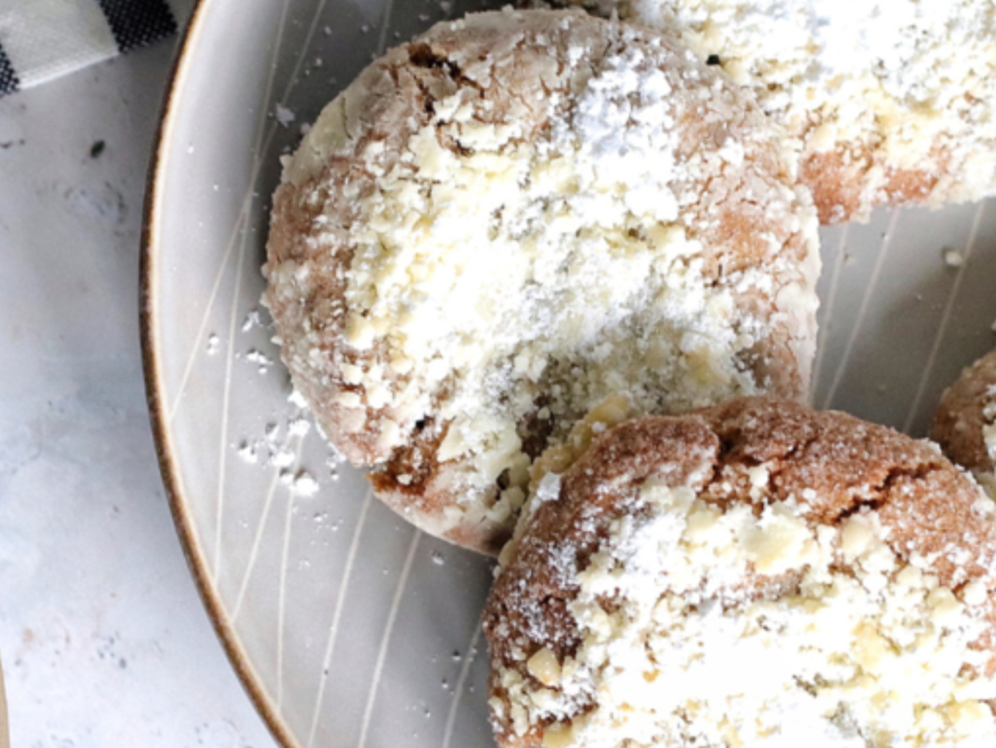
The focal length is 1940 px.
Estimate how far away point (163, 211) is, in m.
0.26
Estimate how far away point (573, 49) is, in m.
0.24
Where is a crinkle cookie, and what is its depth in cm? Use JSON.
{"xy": [532, 256], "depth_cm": 24.3}
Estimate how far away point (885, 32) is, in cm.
25.6
